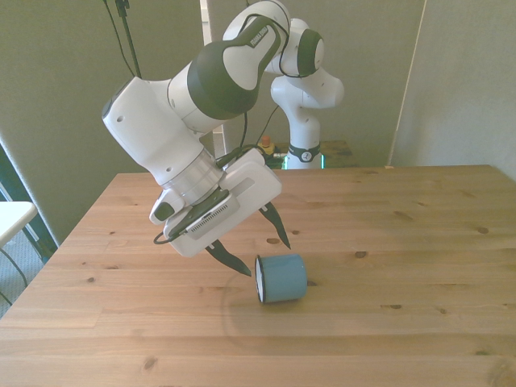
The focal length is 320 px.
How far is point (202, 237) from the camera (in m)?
0.505
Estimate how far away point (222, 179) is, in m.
0.470
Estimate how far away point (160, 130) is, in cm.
41.5
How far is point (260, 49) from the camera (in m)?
0.490
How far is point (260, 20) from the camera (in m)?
0.529
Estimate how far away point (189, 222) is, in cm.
49.6
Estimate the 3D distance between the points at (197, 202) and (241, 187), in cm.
6.9
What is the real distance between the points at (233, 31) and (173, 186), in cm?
31.4
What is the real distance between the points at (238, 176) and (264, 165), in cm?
4.3
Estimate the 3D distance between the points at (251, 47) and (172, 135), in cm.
17.8
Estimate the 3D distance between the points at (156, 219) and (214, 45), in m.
0.256
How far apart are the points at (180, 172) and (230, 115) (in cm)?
10.4
